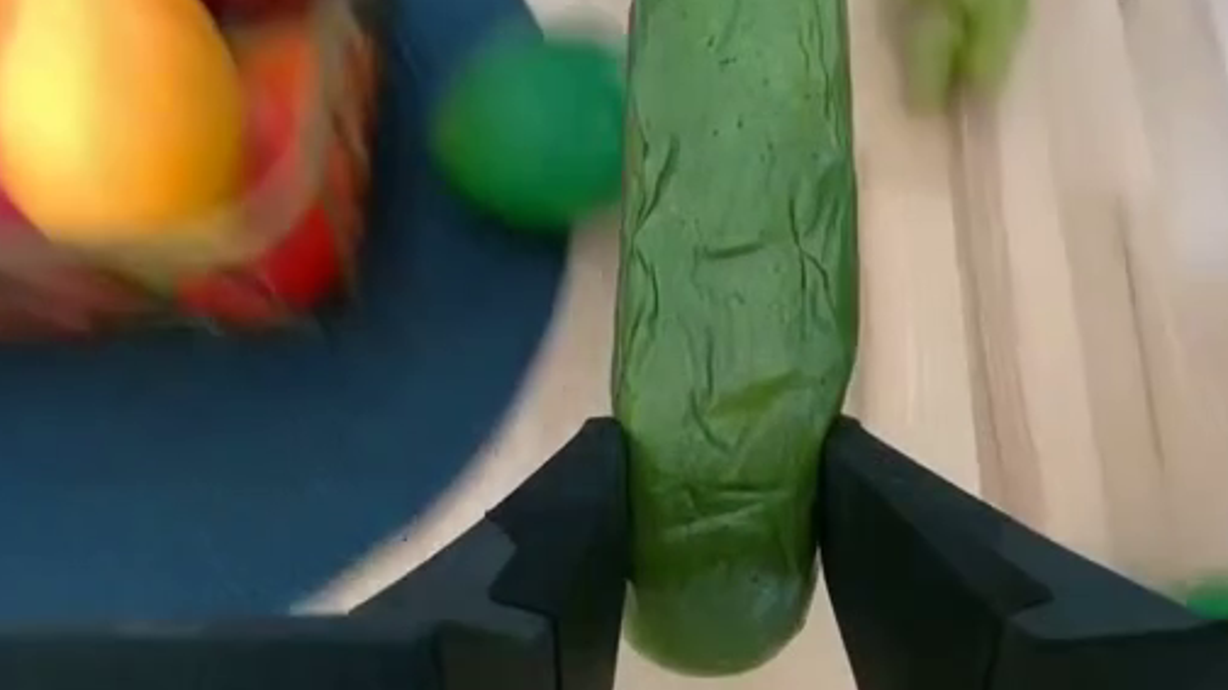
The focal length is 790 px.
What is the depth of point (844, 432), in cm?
9.8
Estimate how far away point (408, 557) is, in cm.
25.4
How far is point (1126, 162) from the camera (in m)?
0.339
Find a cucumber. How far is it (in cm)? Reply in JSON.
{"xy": [732, 245], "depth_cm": 9.9}
